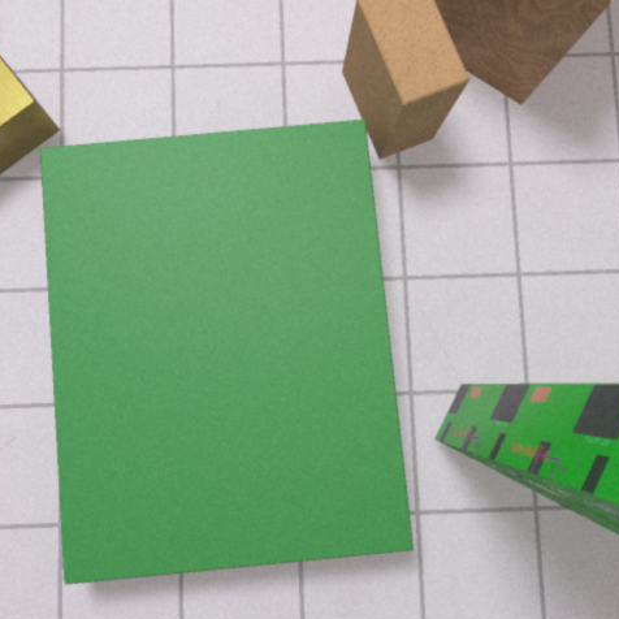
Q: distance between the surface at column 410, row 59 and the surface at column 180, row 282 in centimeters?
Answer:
13.1 centimetres
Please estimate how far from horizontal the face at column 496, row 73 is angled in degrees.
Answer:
90 deg
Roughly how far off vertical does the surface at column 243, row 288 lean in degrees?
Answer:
90 deg
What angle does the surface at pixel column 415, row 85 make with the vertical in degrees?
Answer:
90 deg
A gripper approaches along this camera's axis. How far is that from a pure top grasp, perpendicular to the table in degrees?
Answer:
7 deg
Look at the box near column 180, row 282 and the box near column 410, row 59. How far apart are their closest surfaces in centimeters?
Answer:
0.6 centimetres
